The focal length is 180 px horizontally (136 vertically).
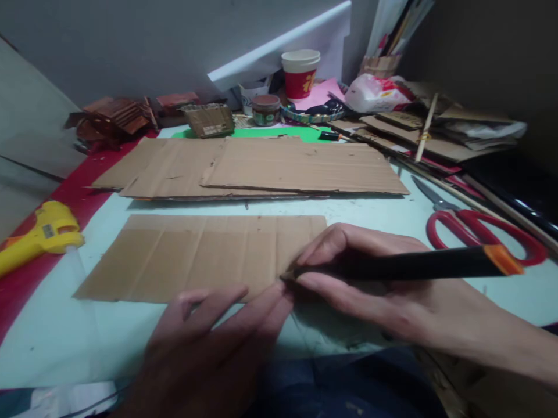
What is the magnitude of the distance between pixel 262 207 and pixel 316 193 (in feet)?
0.239

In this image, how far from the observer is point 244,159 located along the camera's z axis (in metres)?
0.267

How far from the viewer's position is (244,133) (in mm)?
376

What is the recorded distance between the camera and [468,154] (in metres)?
0.243

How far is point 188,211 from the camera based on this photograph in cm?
23.3

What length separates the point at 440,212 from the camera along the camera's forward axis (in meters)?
0.214

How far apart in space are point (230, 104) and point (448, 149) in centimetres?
46.7

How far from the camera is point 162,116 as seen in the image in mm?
413

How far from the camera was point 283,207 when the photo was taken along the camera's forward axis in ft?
0.777

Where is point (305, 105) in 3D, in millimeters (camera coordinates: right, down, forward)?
(58, -309, 407)

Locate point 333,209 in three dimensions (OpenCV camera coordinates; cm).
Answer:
(6.9, 0.2, 23.2)

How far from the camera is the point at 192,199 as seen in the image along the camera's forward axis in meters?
0.226

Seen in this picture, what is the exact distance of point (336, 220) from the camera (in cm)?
22.1

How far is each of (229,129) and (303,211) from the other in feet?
0.926

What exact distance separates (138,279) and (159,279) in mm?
21

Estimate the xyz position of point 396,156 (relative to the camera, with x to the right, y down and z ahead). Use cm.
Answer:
(18.8, -11.4, 30.0)
